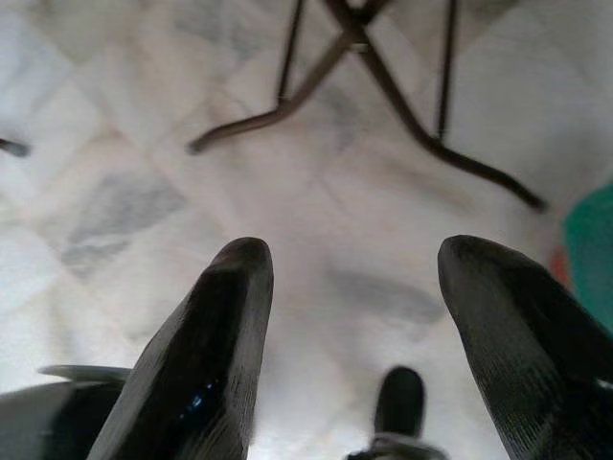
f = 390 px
The spot at (x=492, y=47) lies at roughly eighty-four centimetres from the camera.
How much farther the spot at (x=156, y=184) is than the spot at (x=369, y=35) from the camera: forty centimetres.
The estimated depth of the spot at (x=147, y=139) from the camera is eighty-one centimetres.
The spot at (x=492, y=47) and the spot at (x=369, y=35) sit about sixty centimetres from each other.
